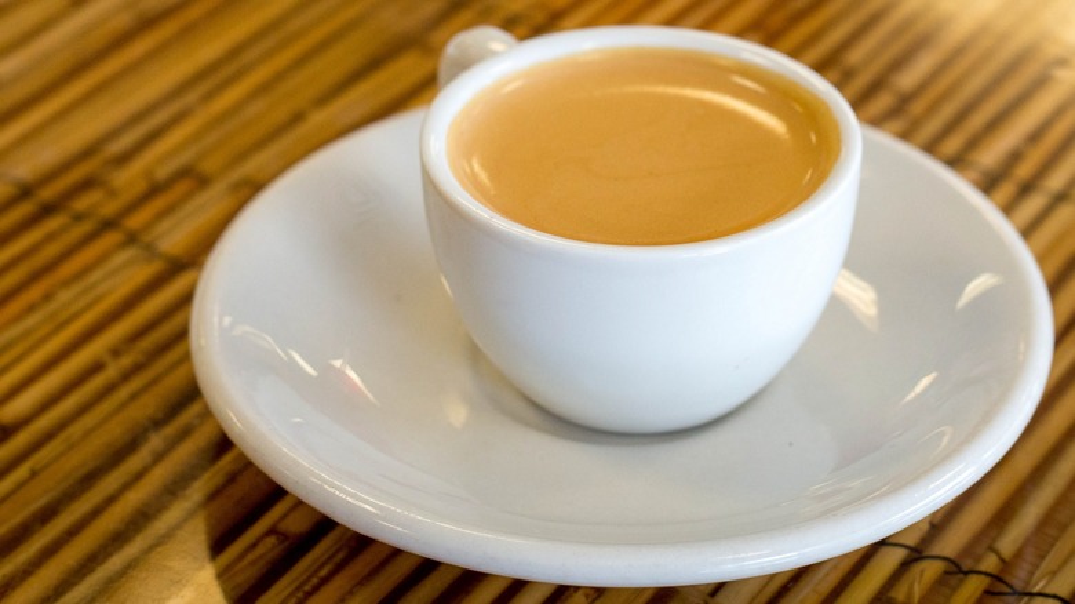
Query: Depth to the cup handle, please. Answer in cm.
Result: 29.0
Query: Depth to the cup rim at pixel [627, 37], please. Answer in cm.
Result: 28.9
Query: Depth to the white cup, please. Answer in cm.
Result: 23.8
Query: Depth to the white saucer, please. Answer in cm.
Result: 25.1
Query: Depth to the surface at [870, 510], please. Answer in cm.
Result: 22.8
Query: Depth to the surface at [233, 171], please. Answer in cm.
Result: 33.8
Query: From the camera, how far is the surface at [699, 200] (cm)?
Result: 25.3
